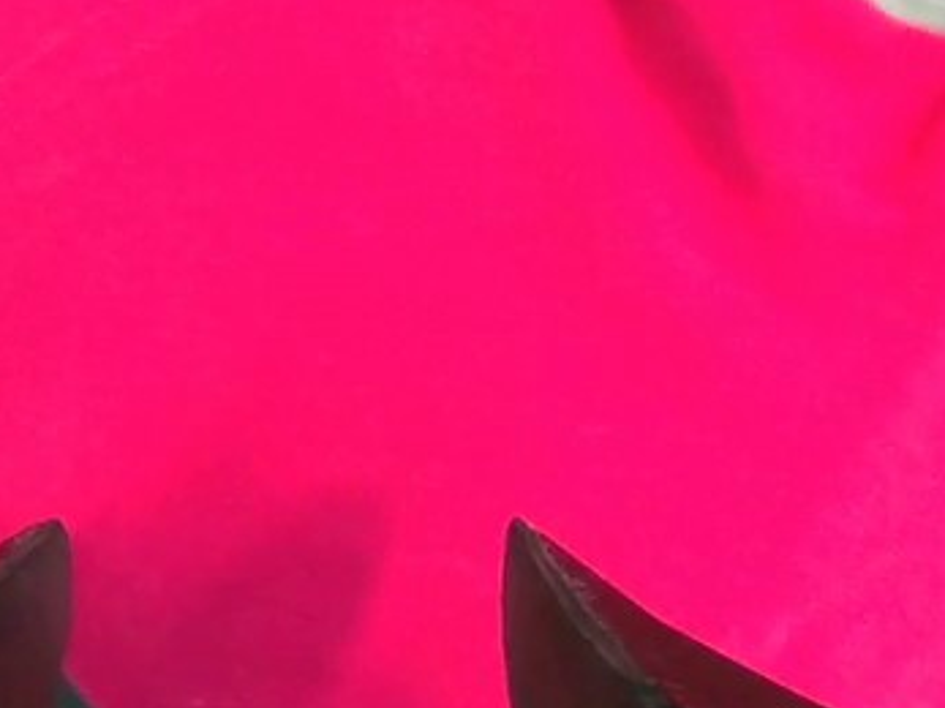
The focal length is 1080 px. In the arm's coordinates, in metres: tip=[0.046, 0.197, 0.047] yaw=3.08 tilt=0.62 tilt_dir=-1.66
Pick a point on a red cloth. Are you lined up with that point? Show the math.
Red cloth: pixel (420, 167)
Going straight down, the gripper lands at: (284, 476)
Error right in the image ≈ 0.022 m
Error up in the image ≈ 0.051 m
Image right, in the arm's axes = (cos(yaw), sin(yaw)) = (cos(3.08), sin(3.08)) = (-0.998, 0.062)
Image up, in the arm's axes = (-sin(yaw), cos(yaw)) = (-0.062, -0.998)
Move = error right × image right + error up × image up = 0.022 × (-0.998, 0.062) + 0.051 × (-0.062, -0.998) = (-0.025, -0.050) m
New position = tip + move = (0.046, 0.197) + (-0.025, -0.050) = (0.021, 0.147) m
Length of the move = √((-0.025)² + (-0.050)²) = 0.056 m
Lined up (within 0.02 m)? 0.056 ≥ 0.02, so no
